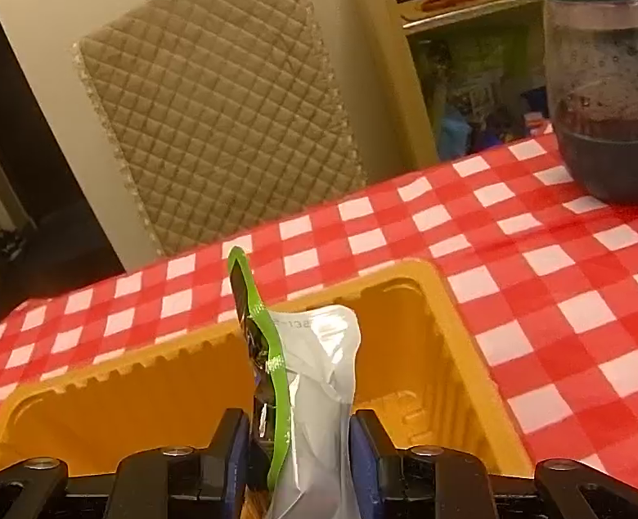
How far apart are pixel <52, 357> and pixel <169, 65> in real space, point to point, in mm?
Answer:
Just about 696 mm.
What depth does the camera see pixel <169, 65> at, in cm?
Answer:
The camera is 103.6 cm from pixel <169, 65>.
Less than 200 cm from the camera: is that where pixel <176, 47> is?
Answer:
yep
